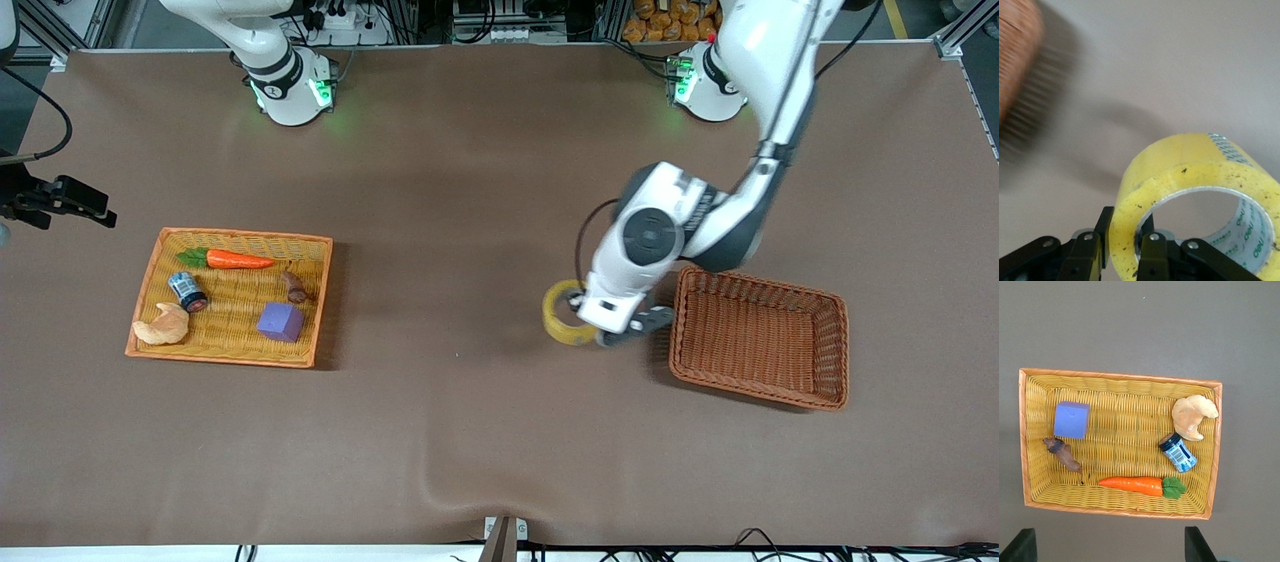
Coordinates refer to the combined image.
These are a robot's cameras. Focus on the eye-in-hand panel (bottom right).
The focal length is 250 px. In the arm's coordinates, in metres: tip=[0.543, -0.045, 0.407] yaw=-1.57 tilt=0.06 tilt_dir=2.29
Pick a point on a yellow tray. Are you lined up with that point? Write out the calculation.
Yellow tray: pixel (1120, 506)
Where the gripper would land: (1129, 437)
Error right in the image ≈ -0.018 m
Error up in the image ≈ -0.141 m
Image right, in the arm's axes = (cos(yaw), sin(yaw)) = (cos(-1.57), sin(-1.57)) = (0.001, -1.000)
Image up, in the arm's axes = (-sin(yaw), cos(yaw)) = (1.000, 0.001)
Move = error right × image right + error up × image up = -0.018 × (0.001, -1.000) + (-0.141) × (1.000, 0.001) = (-0.141, 0.018) m
Goal = tip + move = (0.543, -0.045) + (-0.141, 0.018) = (0.402, -0.027) m
Distance to move = √((-0.141)² + 0.018²) = 0.142 m
Lined up (within 0.02 m)? 0.142 ≥ 0.02, so no
